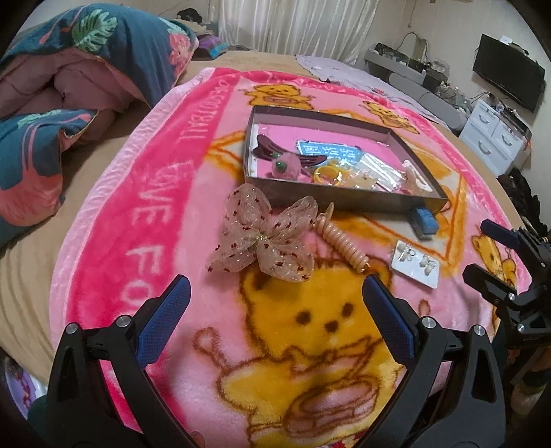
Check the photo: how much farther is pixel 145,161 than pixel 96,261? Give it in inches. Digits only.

4.5

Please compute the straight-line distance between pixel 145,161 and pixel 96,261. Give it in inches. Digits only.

6.9

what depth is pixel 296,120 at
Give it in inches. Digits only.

14.8

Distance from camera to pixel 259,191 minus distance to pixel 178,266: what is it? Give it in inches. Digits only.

1.0

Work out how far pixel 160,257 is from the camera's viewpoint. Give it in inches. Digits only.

6.9

